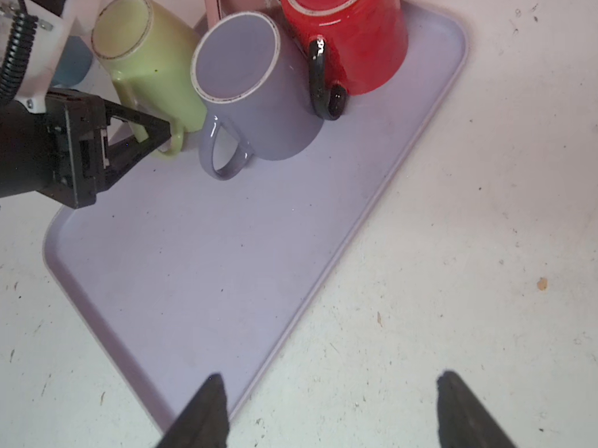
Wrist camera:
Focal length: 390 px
Of the beige mug seen at (x=141, y=39) and the red mug seen at (x=341, y=1), which is farther away from the fingertips on the gripper?

the beige mug

Work out the camera-relative left/right, up/down and forward/back move that takes the red mug seen at (x=341, y=1) to the spot where the purple mug seen at (x=249, y=73) is.

left: 2.5 inches; down: 1.7 inches; forward: 0.3 inches

